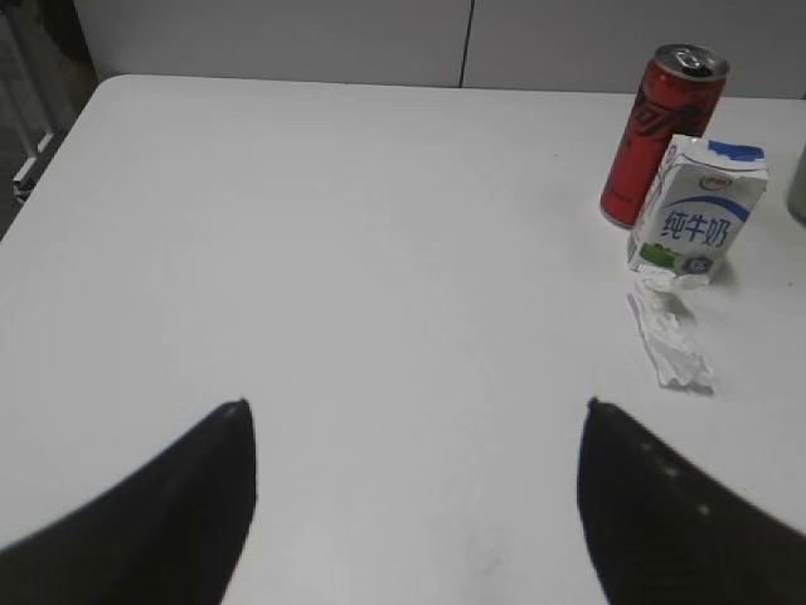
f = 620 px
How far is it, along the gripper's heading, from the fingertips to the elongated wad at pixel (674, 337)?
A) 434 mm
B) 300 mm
B) 300 mm
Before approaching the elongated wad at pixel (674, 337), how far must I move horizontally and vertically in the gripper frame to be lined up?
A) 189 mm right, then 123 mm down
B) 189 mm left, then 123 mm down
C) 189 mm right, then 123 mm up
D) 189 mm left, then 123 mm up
A) 189 mm right, then 123 mm down
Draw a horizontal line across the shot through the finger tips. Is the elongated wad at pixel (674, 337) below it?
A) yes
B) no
B) no
